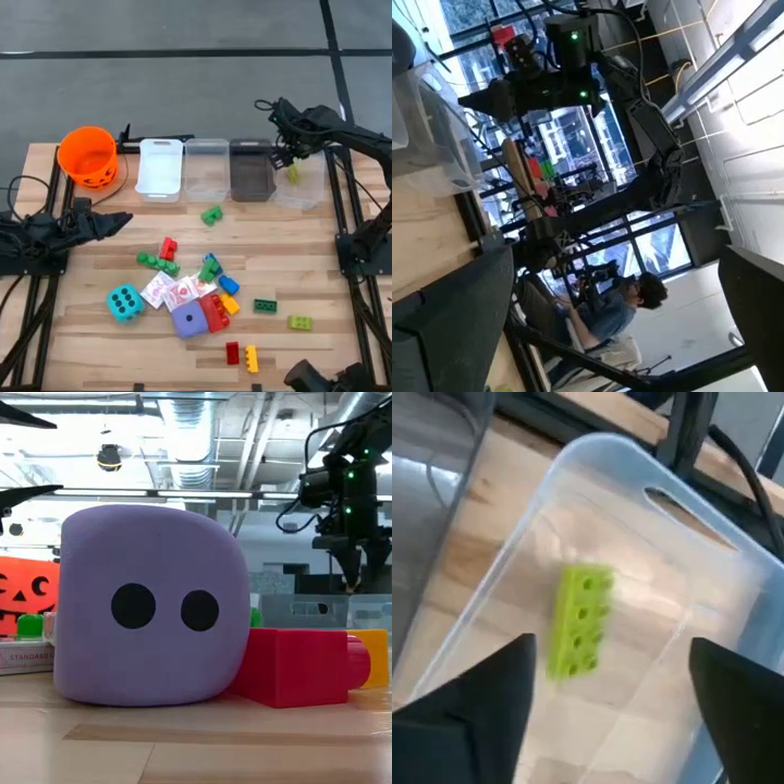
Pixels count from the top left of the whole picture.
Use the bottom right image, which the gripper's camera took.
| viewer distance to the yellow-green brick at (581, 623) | 0.201 m |
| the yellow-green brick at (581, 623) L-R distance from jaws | 0.011 m to the left |
